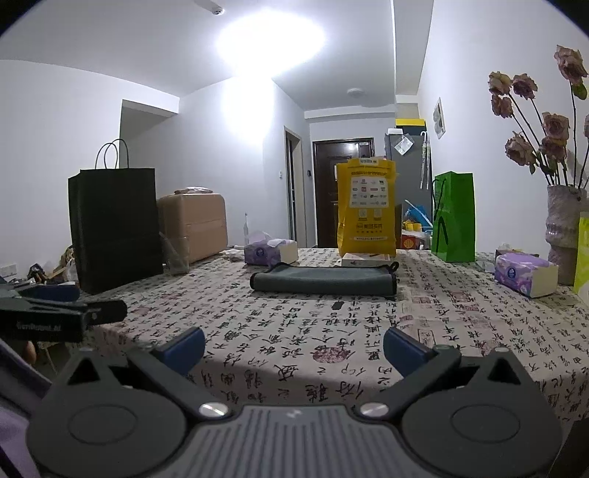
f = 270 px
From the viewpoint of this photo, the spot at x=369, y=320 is 0.40 meters away.
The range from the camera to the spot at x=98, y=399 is 0.05 meters.
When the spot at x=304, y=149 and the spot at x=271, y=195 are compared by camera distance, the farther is the spot at x=304, y=149.
